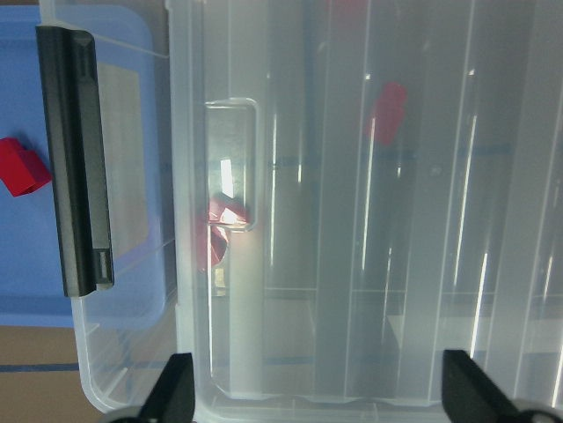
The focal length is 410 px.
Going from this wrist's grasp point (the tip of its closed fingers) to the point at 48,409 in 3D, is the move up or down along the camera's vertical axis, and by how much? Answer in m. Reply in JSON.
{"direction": "down", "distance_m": 0.190}

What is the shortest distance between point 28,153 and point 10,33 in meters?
0.120

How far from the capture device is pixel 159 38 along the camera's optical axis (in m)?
0.401

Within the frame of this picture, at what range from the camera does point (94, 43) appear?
26.7 cm

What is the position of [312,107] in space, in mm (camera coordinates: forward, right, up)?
(421, 30, 108)

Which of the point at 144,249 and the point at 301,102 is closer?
the point at 144,249

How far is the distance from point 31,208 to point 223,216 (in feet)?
0.712

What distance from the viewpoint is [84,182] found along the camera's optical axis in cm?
28.0

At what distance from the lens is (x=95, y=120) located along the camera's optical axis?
27.6 cm

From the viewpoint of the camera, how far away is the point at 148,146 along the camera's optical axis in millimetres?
380

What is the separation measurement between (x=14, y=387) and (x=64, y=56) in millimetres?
450

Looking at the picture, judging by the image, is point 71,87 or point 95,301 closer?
point 71,87

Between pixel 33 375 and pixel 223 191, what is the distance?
0.339 metres

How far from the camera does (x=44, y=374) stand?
1.649 ft

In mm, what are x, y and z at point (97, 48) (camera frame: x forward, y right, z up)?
(289, -132, 117)

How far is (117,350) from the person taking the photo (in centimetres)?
34.2

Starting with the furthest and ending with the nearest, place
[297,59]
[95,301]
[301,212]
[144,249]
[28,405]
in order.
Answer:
[28,405], [301,212], [297,59], [144,249], [95,301]

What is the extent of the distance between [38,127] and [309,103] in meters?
0.290

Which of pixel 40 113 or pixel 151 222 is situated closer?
pixel 151 222

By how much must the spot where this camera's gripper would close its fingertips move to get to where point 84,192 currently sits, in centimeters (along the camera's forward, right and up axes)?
(12.0, -15.0, 7.2)

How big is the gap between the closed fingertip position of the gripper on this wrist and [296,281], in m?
0.302

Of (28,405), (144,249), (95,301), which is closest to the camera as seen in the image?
(95,301)

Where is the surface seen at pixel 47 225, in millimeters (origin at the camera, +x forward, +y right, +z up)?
(458, -265, -13)

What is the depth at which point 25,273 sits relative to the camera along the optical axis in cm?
47.2

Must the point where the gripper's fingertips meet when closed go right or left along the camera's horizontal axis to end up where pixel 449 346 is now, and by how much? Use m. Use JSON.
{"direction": "right", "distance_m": 0.177}

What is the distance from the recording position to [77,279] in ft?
0.941

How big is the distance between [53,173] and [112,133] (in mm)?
56
